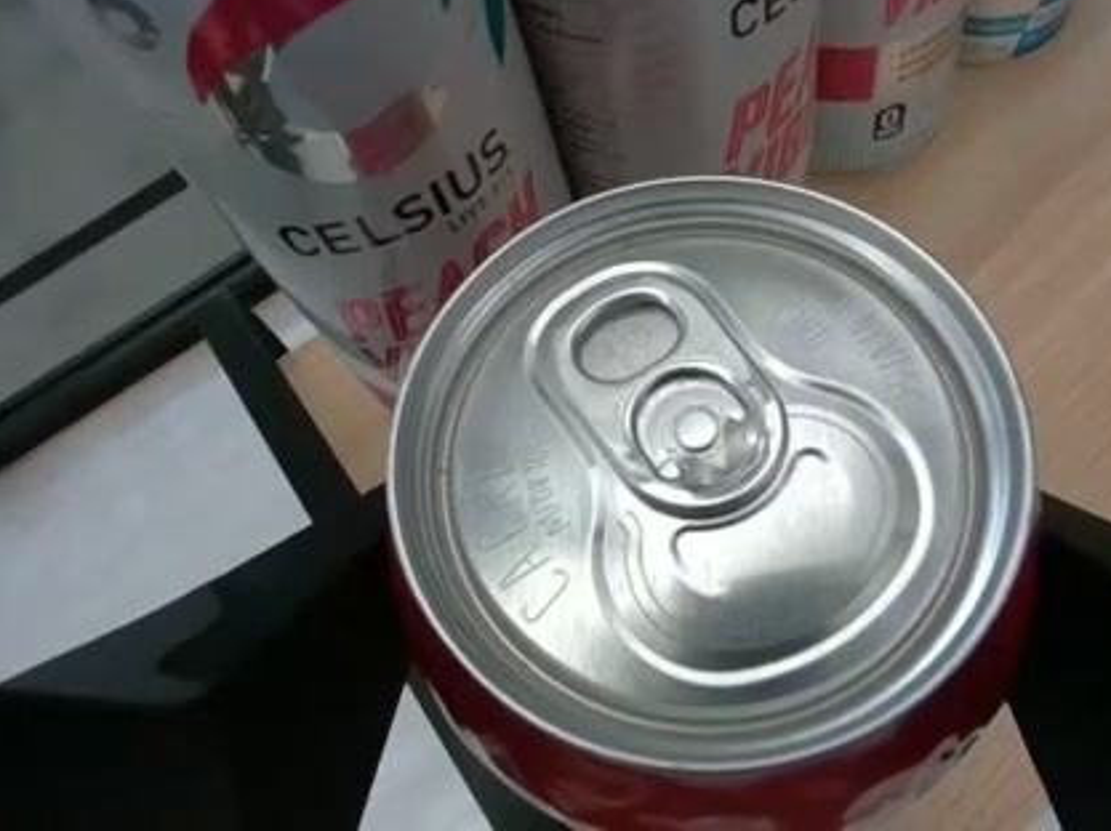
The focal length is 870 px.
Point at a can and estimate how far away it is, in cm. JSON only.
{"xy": [712, 454], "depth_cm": 7.3}
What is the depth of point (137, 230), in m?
1.63
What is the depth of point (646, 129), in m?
0.14
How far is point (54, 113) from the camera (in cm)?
184.5
